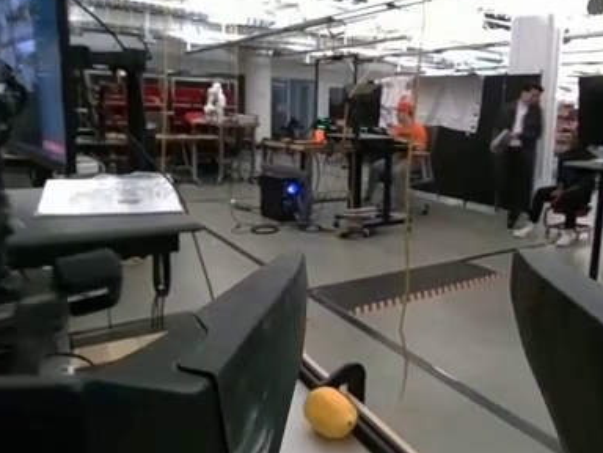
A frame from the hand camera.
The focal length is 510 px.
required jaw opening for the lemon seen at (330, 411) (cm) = 5.6
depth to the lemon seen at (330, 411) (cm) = 53.5
